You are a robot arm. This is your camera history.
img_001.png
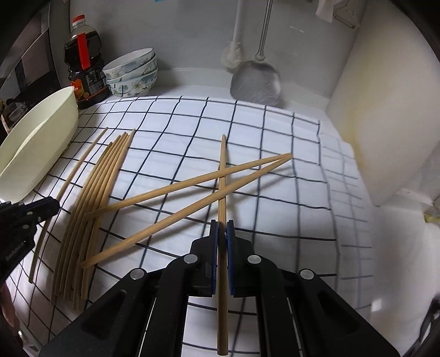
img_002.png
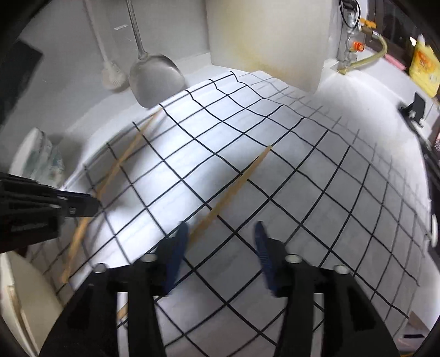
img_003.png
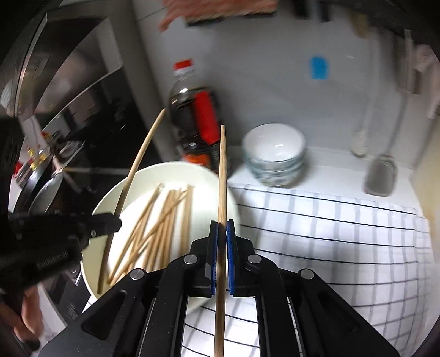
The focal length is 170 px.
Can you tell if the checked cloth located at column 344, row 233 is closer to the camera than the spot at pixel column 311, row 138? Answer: yes
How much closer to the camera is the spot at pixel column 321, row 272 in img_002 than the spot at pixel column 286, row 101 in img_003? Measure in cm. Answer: 22.9 centimetres
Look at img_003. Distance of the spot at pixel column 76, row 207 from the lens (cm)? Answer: 30.6 centimetres
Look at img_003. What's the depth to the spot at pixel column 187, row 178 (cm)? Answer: 33.3 centimetres
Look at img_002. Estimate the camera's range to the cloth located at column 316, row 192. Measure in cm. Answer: 15.4 centimetres
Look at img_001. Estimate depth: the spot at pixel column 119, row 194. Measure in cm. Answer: 16.6 centimetres
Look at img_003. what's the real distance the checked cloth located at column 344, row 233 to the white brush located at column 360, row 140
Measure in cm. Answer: 21.0 centimetres
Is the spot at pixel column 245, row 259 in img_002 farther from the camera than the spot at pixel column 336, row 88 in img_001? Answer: no
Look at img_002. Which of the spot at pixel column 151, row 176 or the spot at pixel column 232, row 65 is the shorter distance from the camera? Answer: the spot at pixel column 151, row 176
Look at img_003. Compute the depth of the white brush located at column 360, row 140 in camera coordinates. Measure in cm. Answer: 26.8 centimetres
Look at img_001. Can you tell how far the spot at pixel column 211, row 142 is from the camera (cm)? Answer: 22.2 centimetres
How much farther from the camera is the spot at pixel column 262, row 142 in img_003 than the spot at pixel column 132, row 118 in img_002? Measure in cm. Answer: 5.6 centimetres
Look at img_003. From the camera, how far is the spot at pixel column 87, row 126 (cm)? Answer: 37.6 centimetres
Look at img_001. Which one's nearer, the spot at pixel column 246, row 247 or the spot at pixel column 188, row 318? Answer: the spot at pixel column 246, row 247
